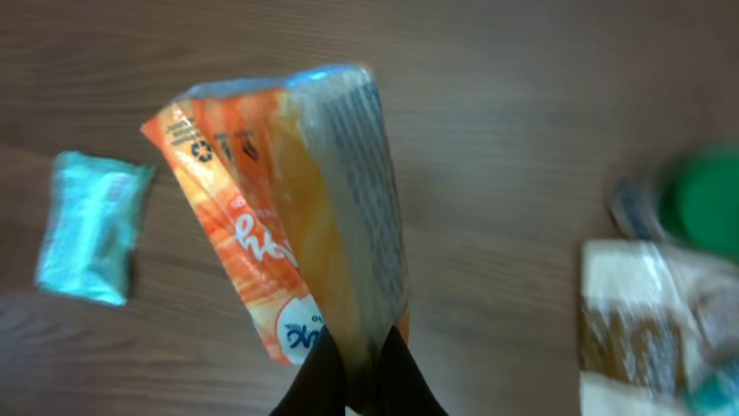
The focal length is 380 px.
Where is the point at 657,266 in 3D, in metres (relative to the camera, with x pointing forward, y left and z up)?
(0.277, -0.217, -0.045)

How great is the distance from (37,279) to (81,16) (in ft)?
0.849

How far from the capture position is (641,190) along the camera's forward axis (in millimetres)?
290

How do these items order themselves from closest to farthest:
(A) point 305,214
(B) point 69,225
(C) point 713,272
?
(A) point 305,214 < (C) point 713,272 < (B) point 69,225

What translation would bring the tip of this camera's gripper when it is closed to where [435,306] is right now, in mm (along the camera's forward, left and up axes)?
(224, -60, -51)

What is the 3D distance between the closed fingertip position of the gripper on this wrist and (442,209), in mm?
231

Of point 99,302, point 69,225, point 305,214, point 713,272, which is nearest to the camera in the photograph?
point 305,214

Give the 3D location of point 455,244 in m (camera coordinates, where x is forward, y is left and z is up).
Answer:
(0.314, -0.075, -0.032)

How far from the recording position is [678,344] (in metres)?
0.280

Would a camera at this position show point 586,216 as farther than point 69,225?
No

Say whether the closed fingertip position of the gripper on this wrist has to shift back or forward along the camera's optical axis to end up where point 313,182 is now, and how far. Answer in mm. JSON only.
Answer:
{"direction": "back", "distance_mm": 31}

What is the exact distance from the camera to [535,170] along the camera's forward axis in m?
0.302

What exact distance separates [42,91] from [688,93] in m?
0.565

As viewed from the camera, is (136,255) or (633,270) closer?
(633,270)

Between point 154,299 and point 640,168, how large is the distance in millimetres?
438

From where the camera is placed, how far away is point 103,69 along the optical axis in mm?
348

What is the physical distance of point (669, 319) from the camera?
0.278 meters

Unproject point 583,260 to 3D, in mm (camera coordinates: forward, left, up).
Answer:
(299, -175, -44)

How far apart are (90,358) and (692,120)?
57.3 centimetres

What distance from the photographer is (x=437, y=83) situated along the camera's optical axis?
0.309m

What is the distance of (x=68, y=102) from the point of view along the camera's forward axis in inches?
13.97

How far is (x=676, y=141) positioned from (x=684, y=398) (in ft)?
0.639

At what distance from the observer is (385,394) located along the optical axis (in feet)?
0.225

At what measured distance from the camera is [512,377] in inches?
12.35

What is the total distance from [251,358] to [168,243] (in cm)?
13.3

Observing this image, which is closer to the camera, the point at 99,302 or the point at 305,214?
the point at 305,214

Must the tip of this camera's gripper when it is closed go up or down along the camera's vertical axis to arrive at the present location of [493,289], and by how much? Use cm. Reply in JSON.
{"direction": "down", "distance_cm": 3.4}
